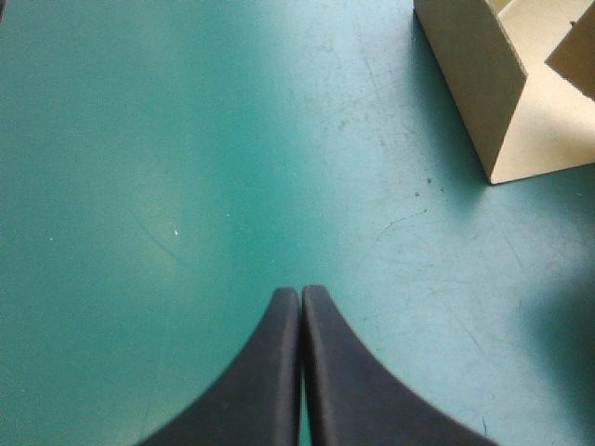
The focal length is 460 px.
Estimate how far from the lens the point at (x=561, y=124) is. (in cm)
32.5
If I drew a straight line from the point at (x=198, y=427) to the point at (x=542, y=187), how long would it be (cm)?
30.1
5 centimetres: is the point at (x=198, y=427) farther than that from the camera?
yes
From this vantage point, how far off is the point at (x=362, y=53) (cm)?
38.7
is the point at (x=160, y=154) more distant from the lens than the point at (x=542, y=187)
yes
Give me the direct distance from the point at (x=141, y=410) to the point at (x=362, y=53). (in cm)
30.9
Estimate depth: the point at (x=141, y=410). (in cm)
27.1
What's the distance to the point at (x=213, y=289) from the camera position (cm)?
30.2
